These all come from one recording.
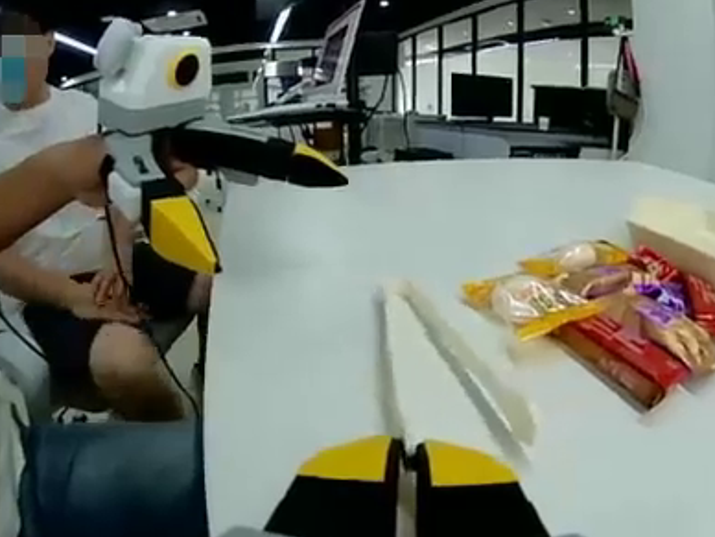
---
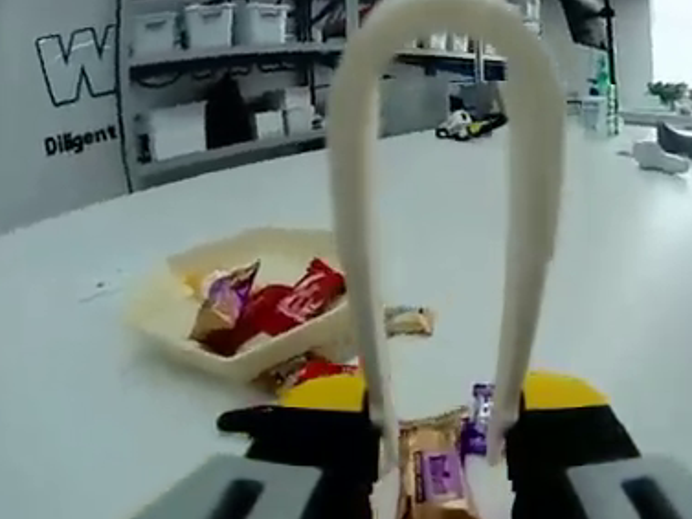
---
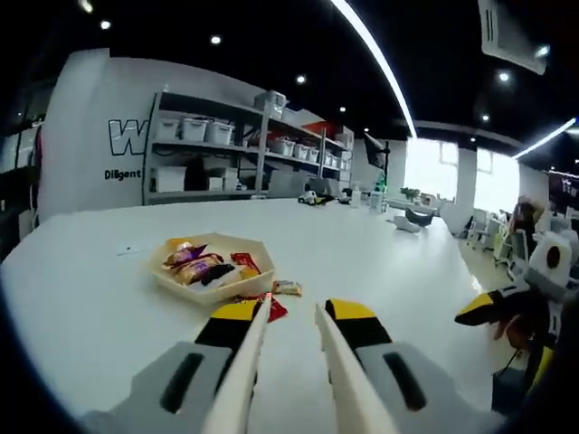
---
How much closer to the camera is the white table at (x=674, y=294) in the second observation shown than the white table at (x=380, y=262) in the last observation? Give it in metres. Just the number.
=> 0.154
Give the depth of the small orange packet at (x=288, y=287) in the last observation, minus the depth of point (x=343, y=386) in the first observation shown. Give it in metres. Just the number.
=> 0.087
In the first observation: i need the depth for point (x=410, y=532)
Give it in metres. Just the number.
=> 0.096
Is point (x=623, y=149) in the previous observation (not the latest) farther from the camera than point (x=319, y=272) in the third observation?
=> Yes
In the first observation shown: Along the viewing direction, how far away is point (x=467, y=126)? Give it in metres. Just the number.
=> 2.473
